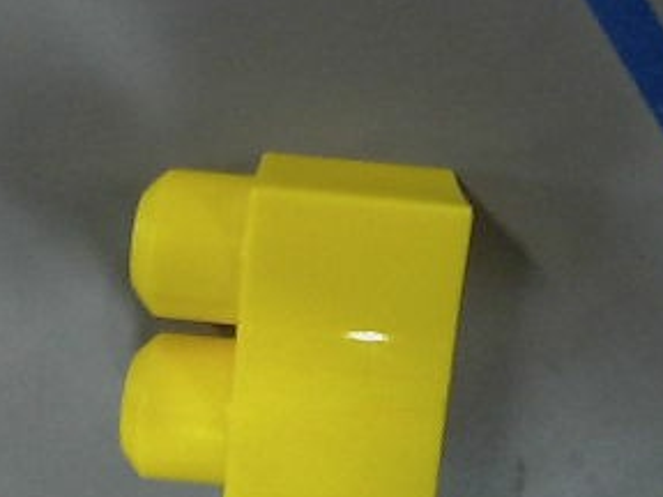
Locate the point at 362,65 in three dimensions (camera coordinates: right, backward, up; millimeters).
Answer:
(6, -198, 34)

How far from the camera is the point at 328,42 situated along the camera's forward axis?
19.7 cm

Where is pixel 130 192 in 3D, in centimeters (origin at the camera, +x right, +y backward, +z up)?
(-3.9, -20.5, 1.1)

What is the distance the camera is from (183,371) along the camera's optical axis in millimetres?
193

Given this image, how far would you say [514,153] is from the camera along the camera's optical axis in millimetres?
204

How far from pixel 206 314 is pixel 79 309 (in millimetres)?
36

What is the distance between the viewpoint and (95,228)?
0.680 ft

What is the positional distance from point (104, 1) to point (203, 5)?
0.059ft

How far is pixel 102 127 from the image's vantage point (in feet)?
0.661

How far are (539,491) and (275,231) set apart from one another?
8.9 centimetres

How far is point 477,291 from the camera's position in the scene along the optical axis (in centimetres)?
21.2

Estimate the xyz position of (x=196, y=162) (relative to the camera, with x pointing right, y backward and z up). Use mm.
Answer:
(-26, -204, 17)

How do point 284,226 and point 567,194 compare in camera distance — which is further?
point 567,194

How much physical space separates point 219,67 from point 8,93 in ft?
0.130

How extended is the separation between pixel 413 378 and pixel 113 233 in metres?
0.066

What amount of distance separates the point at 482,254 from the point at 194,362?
6.0 cm

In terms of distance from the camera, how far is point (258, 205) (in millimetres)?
177

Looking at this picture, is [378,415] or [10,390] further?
[10,390]

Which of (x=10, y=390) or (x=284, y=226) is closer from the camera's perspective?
(x=284, y=226)

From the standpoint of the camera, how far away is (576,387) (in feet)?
0.716

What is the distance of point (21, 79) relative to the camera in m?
0.199
